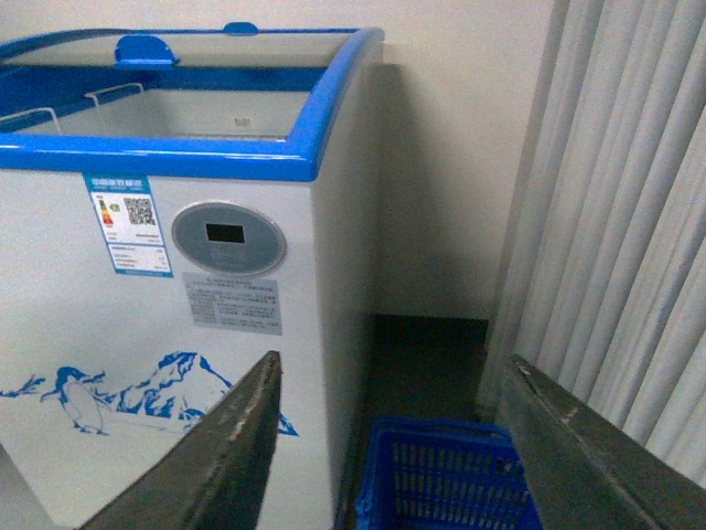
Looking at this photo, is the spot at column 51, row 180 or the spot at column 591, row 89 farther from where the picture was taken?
The spot at column 591, row 89.

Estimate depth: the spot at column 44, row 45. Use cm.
About 70.5 centimeters from the camera.

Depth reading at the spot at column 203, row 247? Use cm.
The depth is 43.6 centimeters.

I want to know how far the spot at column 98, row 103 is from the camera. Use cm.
About 77.5 centimeters.

